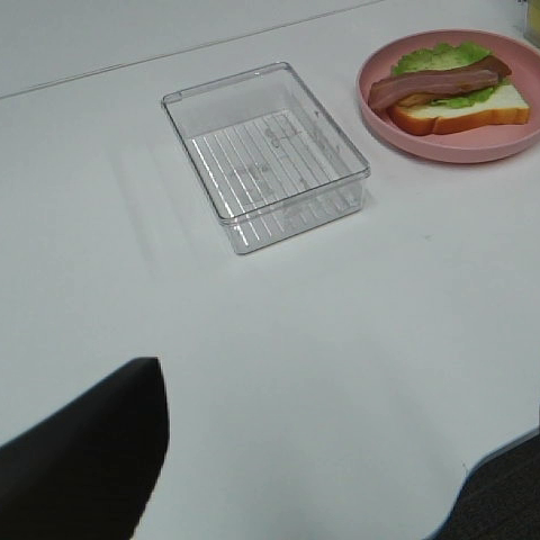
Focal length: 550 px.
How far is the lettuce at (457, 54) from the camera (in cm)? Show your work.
Physical span ≈ 10.1 cm
Endpoints: (398, 61), (491, 50)
Span in the image = √((491 - 398)² + (61 - 50)²) = 94 px
Depth = focal length · physical span / span in the image = 550 · 10.1 / 94 = 59.1 cm
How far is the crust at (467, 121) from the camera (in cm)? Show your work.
Physical span ≈ 13.5 cm
Endpoints: (392, 120), (525, 122)
Span in the image = √((525 - 392)² + (122 - 120)²) = 133 px
Depth = focal length · physical span / span in the image = 550 · 13.5 / 133 = 55.8 cm
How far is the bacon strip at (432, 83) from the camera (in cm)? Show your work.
Physical span ≈ 15.1 cm
Endpoints: (368, 97), (509, 68)
Span in the image = √((509 - 368)² + (97 - 68)²) = 144 px
Depth = focal length · physical span / span in the image = 550 · 15.1 / 144 = 57.7 cm
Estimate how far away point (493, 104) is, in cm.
55.8
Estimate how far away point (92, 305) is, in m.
0.44
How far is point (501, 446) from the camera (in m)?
0.36
